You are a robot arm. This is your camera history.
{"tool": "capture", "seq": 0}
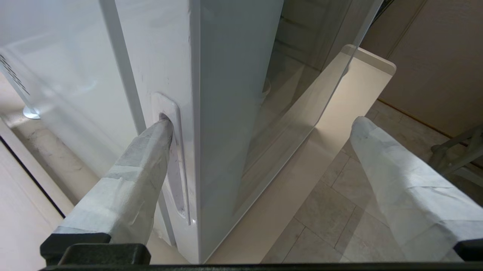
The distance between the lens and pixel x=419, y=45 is 1.74 m.
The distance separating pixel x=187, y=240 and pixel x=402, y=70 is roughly 2.19 m.
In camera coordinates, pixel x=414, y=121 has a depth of 2.11 m.
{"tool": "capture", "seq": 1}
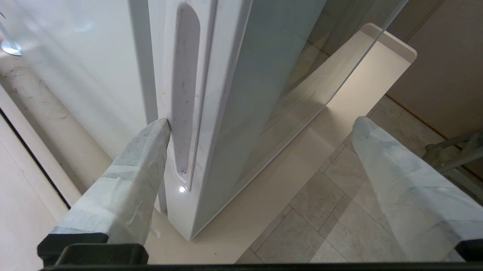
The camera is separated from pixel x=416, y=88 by 1.93 m.
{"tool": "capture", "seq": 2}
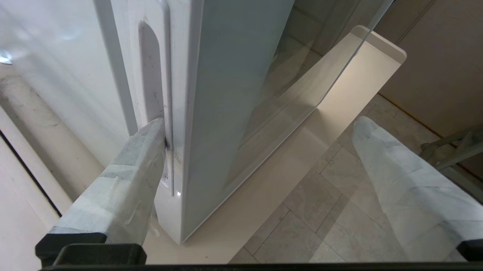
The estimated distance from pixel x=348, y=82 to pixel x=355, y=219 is 1.16 m.
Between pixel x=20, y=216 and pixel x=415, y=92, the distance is 2.38 m.
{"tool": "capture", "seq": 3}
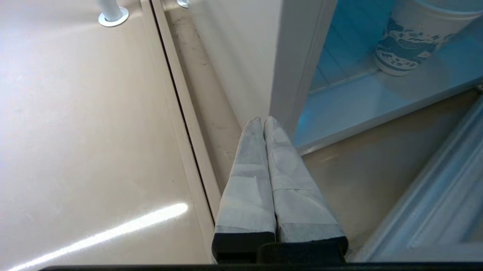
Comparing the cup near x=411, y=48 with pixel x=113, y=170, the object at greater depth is pixel x=113, y=170.
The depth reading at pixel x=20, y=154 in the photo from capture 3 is 0.36 m.
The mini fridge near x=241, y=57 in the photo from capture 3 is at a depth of 0.20 m.
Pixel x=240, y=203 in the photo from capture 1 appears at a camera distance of 0.36 m.
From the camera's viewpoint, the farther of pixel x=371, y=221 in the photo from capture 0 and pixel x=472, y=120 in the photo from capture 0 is pixel x=472, y=120 in the photo from capture 0.
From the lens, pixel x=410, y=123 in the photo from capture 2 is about 2.07 m away.
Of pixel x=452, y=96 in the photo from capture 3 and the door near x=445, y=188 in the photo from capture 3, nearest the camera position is the door near x=445, y=188 in the photo from capture 3.
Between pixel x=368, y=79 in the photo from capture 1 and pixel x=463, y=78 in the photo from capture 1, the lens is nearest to pixel x=368, y=79 in the photo from capture 1.
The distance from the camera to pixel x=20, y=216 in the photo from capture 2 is 0.30 m.
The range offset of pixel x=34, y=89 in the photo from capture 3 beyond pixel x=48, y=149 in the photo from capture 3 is 0.06 m.
